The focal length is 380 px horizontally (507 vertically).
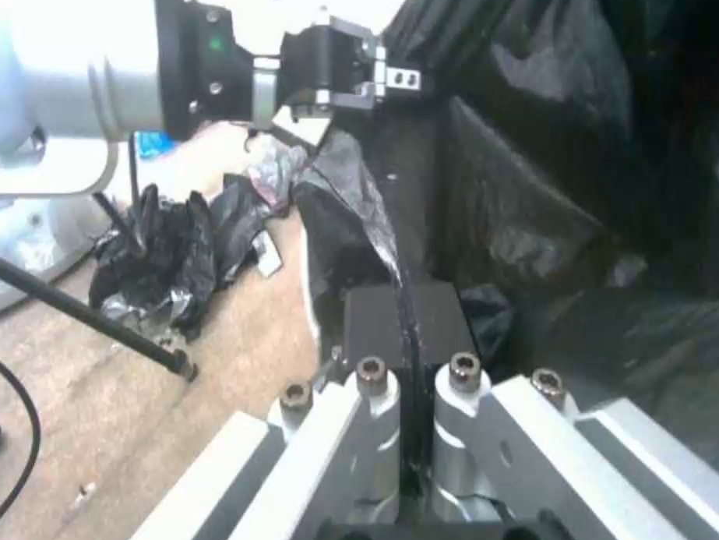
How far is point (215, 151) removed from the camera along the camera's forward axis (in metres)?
1.59

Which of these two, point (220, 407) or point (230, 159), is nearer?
point (220, 407)

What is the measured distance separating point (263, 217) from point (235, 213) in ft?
0.27

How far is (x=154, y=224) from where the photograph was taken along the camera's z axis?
0.97 meters

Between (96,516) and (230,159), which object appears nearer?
(96,516)

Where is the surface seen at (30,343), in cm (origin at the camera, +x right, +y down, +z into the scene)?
(-91.0, 15.2, 104.8)

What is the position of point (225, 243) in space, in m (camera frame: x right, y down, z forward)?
(-0.364, -0.054, 1.035)

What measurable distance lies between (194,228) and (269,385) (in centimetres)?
43.6

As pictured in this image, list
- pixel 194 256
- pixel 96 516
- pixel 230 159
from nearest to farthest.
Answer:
pixel 96 516 < pixel 194 256 < pixel 230 159

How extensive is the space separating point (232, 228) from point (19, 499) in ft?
2.01

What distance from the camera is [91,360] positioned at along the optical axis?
0.94 meters

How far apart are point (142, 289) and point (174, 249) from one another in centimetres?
10.9

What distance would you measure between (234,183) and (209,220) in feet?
0.47

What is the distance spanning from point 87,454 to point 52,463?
3.05 inches

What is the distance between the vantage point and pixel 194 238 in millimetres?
1009

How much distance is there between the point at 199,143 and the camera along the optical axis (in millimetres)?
1677

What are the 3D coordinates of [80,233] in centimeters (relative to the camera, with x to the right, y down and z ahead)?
(-93.5, -9.2, 126.9)

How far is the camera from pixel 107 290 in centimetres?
94.4

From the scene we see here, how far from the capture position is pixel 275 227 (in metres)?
1.11

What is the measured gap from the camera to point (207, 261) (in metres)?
0.97

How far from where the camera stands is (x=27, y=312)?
1.15m

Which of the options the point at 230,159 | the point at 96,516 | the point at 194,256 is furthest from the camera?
the point at 230,159
